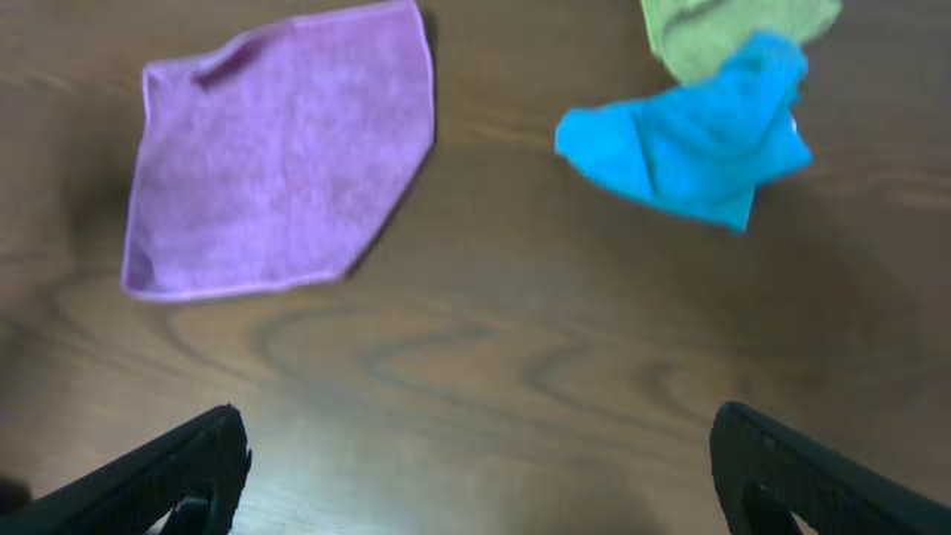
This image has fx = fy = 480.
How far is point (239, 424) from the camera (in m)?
0.094
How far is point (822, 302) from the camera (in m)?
0.407
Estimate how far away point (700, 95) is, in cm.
44.0
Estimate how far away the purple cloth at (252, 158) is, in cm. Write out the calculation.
True size ≈ 30.0 cm
Edges: (134, 178), (433, 129)
Size in the image = √((433 − 134)² + (178 − 129)²) = 303 px
Distance from the camera = focal length × true size ÷ size in the image = 480 × 30.0 ÷ 303 = 47.5 cm
